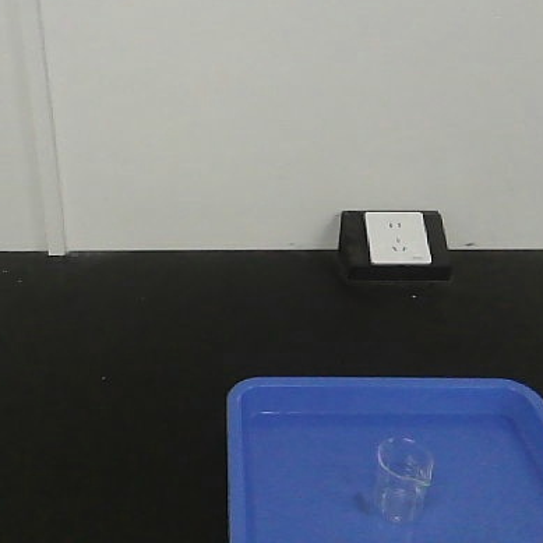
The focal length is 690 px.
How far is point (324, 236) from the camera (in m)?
1.059
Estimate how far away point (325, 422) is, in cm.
73.7
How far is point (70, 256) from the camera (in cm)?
105.1
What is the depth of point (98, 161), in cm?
100.4
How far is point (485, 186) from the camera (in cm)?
103.4
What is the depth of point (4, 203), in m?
1.034
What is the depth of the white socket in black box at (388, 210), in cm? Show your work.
Real size ≈ 14.4 cm
Edges: (341, 211), (436, 210)
Size in pixels = √((436 − 341)² + (211 − 210)²) = 95 px
Depth = focal length × real size ÷ size in pixels = 690 × 14.4 ÷ 95 = 104.6 cm
